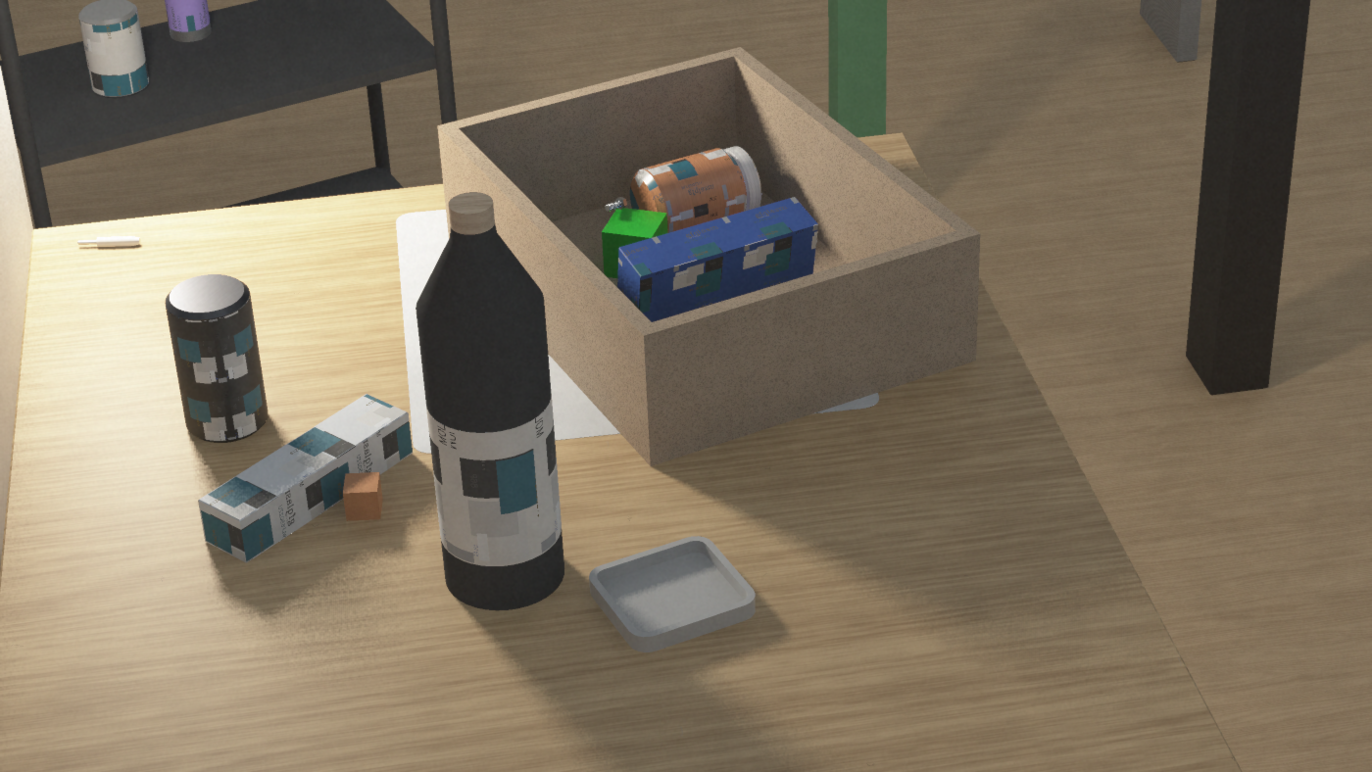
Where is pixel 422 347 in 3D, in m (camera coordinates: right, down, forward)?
(-0.180, -0.026, 1.731)

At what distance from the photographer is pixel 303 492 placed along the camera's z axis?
1907 mm

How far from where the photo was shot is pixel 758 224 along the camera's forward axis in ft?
6.83

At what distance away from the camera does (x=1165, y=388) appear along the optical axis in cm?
374.4

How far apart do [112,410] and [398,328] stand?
250 millimetres

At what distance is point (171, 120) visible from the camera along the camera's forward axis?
10.563 feet

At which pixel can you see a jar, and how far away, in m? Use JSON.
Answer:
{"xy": [698, 187], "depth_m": 2.221}

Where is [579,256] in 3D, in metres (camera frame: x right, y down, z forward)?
(-0.084, -0.103, 2.007)

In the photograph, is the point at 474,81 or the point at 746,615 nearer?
the point at 746,615

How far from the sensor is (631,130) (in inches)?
90.01

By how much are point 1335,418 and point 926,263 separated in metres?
1.83

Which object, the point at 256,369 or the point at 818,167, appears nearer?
the point at 256,369

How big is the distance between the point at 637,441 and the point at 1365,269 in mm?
2325

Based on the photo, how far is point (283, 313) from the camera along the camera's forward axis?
2.18 metres

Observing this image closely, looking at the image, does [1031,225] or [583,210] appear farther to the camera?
[1031,225]

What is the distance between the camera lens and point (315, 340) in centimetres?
214.3

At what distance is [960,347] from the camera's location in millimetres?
2065

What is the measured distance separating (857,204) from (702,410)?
11.59 inches

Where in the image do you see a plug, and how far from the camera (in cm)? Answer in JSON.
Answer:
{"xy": [112, 241], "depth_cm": 228.4}
